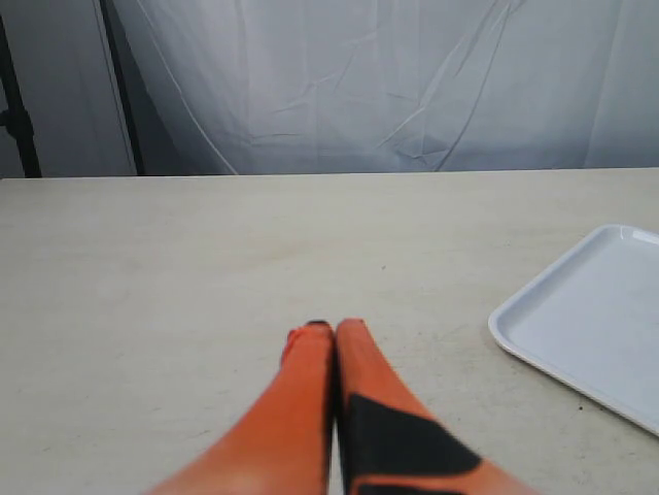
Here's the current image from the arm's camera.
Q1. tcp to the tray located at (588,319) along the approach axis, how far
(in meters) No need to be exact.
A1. around 0.28 m

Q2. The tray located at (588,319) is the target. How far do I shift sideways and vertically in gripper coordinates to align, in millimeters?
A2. right 222 mm and down 158 mm

